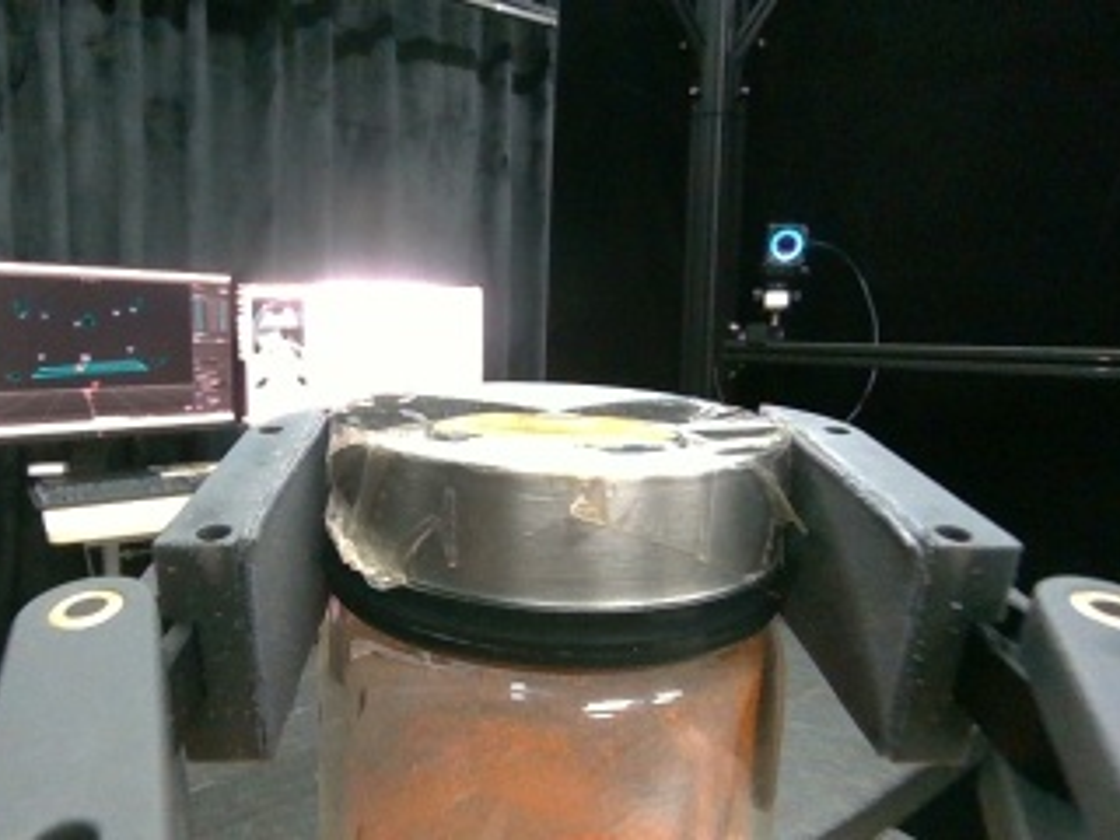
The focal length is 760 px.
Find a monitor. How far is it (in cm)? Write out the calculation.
Location: (75, 351)
Edge pixels: (77, 267), (77, 435)
Size in the image = 435 - 267 = 168 px
Actual size ≈ 32.9 cm
Depth = focal length * actual size / size in the image = 760 * 32.9 / 168 = 148.8 cm
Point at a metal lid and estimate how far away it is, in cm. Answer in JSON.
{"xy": [533, 498], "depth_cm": 7.5}
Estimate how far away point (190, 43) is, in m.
1.776
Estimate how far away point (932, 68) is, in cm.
116.9
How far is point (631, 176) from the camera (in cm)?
158.2
